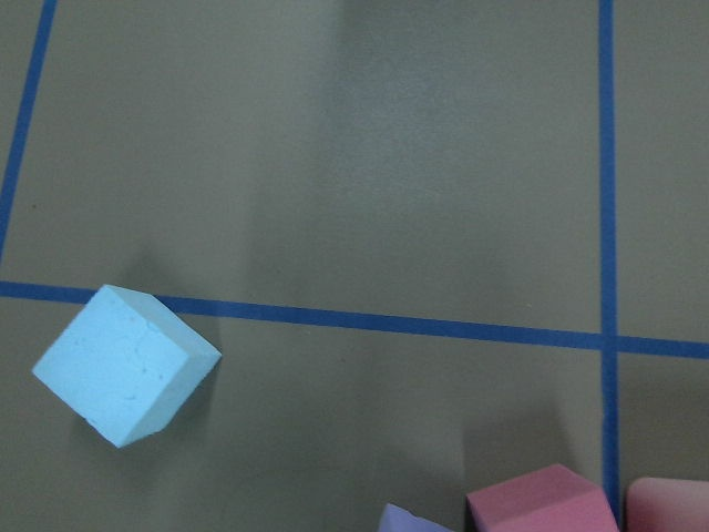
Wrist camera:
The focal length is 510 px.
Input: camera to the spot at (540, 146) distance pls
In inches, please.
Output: 13.3in from the camera.
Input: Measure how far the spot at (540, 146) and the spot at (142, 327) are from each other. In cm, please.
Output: That's roughly 26.7cm.
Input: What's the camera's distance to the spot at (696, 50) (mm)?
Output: Depth: 345mm.
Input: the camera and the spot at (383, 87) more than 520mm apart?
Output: no
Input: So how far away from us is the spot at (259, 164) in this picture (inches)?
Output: It's 13.5in away.
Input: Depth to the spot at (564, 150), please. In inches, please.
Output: It's about 13.2in away.
